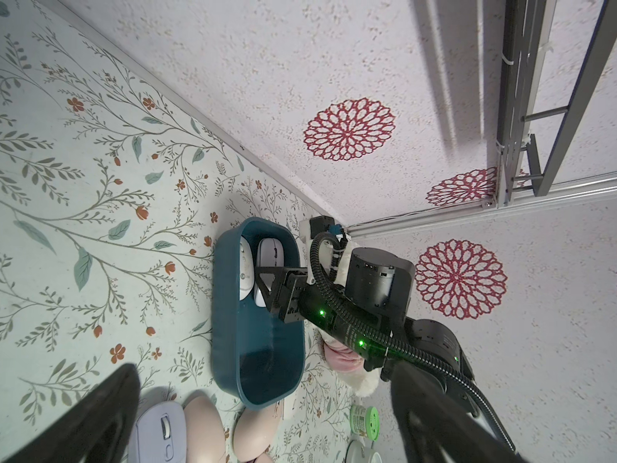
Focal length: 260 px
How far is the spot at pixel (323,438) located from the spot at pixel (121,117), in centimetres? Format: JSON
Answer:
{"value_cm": 65.2}
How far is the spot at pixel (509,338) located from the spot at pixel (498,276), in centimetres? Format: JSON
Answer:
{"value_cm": 14.3}
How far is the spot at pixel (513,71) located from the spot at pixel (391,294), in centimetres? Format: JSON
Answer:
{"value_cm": 33.0}
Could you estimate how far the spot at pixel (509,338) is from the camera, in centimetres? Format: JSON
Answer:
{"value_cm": 70.9}
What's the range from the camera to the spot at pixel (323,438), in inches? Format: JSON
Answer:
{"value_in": 21.7}
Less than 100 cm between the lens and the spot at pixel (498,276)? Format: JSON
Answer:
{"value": true}
